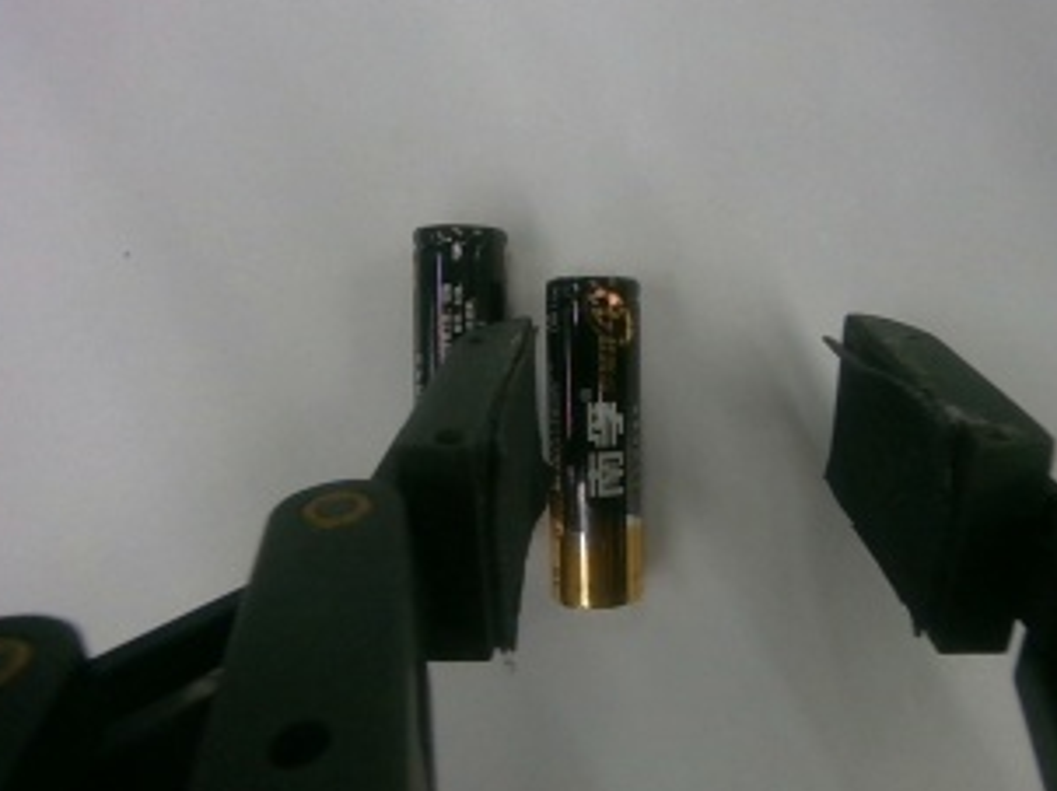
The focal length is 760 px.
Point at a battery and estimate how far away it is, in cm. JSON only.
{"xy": [589, 299], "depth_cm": 10.9}
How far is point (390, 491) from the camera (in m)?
0.07
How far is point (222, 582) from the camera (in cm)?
12.9
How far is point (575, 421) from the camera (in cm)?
11.0
